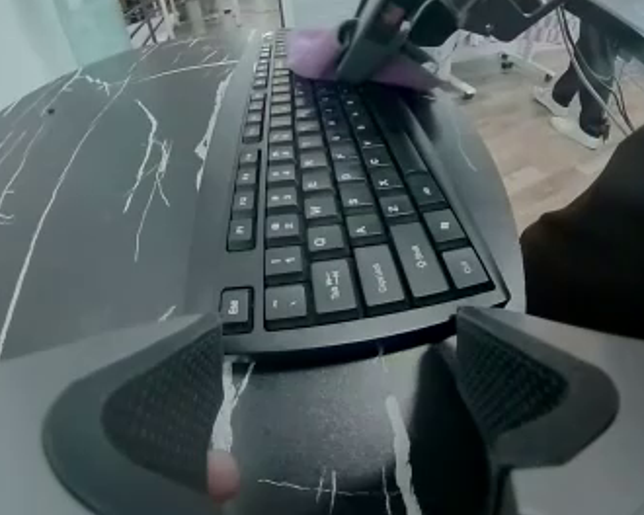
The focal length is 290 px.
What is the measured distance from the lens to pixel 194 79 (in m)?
0.306

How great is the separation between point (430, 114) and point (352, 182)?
109 mm

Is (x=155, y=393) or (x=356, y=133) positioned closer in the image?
(x=155, y=393)

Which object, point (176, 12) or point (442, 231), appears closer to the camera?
point (442, 231)

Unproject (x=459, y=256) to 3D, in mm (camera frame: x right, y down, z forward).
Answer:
(60, 2, 124)

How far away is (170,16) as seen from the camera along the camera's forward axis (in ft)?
9.755

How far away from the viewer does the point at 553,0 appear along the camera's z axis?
0.343 ft

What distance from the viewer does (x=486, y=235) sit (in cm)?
13.2

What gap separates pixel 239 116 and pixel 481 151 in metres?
0.181

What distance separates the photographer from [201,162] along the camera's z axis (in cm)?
20.7

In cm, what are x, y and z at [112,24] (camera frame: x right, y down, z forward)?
(-97.6, -95.2, 88.4)

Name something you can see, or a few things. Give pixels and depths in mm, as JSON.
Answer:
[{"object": "keyboard", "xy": [340, 196], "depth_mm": 149}]

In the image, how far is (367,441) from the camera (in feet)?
0.354

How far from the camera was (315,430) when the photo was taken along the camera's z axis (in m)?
0.112

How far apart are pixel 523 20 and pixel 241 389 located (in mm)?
261

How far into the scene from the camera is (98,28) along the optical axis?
743 mm

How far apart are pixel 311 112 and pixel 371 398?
183 millimetres

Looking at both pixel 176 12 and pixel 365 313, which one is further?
pixel 176 12
